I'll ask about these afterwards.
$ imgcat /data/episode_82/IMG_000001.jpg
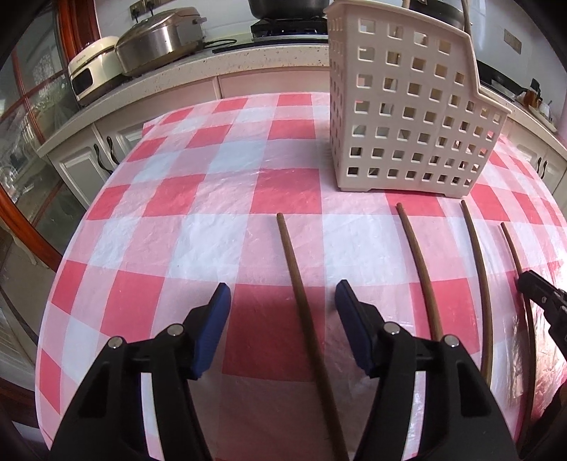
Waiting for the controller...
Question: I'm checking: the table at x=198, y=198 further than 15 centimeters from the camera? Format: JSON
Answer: {"value": true}

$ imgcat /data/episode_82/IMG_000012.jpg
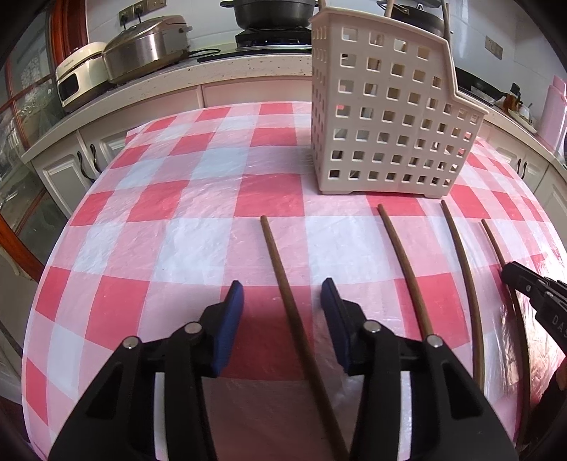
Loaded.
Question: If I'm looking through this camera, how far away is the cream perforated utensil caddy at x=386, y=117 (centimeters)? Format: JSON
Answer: {"value_cm": 13}

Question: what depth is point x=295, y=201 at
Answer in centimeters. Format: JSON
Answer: {"value_cm": 18}

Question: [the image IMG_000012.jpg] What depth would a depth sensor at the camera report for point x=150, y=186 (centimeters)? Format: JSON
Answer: {"value_cm": 21}

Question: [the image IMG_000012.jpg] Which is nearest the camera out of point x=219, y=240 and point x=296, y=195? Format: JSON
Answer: {"value": "point x=219, y=240"}

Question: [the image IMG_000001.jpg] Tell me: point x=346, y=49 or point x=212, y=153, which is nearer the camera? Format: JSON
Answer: {"value": "point x=346, y=49"}

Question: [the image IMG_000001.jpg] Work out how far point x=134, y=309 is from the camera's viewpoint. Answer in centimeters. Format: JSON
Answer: {"value_cm": 13}

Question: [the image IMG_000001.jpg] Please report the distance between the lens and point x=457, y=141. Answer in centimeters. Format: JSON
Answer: {"value_cm": 12}

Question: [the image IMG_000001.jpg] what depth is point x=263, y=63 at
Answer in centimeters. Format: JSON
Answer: {"value_cm": 29}

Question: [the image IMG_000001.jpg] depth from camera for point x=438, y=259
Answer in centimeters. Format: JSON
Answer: {"value_cm": 13}

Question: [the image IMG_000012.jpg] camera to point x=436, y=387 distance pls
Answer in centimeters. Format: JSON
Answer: {"value_cm": 4}

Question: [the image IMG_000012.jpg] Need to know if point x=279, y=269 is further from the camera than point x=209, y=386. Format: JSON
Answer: {"value": true}

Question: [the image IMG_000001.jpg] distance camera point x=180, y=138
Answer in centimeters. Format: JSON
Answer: {"value_cm": 27}

